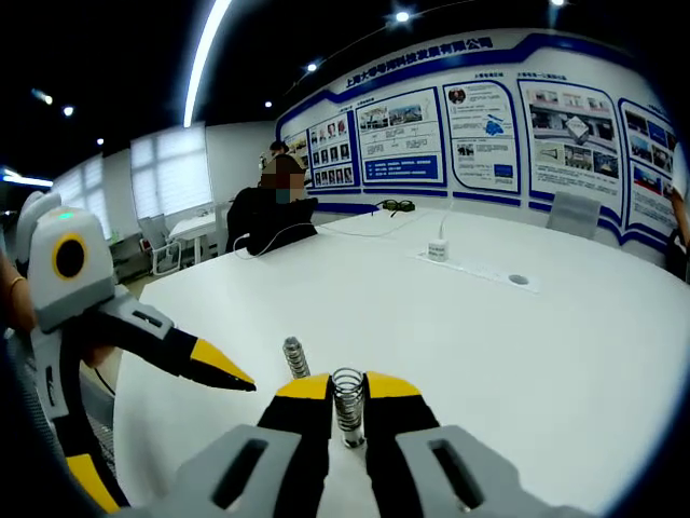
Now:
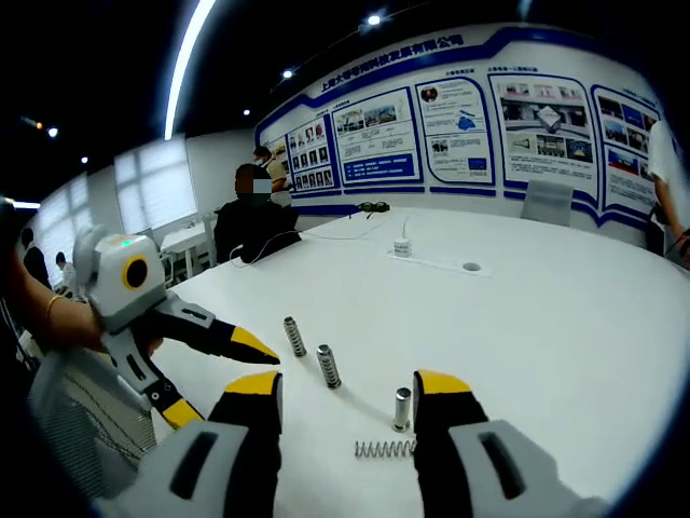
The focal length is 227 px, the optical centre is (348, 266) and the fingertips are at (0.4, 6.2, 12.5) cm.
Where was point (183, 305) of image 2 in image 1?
[135, 307]
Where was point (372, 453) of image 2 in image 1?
out of view
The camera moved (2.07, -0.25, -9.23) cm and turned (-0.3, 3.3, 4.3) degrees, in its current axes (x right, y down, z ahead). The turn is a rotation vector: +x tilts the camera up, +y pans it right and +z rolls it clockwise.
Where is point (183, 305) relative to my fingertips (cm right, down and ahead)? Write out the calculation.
In image 1: (135, 307)
Lens distortion: too large to triangulate
Depth ≈ 17.0 cm
Right of the camera ≈ -15.5 cm
Down from the camera ≈ 3.7 cm
Offset = (right, down, depth) - fingertips = (-15.5, 3.7, 17.0) - (0.4, 6.2, 12.5) = (-15.9, -2.5, 4.5) cm
Between the fingers? no
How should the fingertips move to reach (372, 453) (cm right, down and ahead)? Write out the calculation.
In image 1: out of view, so can't triangulate
Depth ≈ 14.5 cm
Right of the camera ≈ 2.0 cm
Down from the camera ≈ 16.0 cm
Offset = (right, down, depth) - fingertips = (2.0, 16.0, 14.5) - (0.4, 6.2, 12.5) = (1.6, 9.8, 2.0) cm
Between the fingers? no
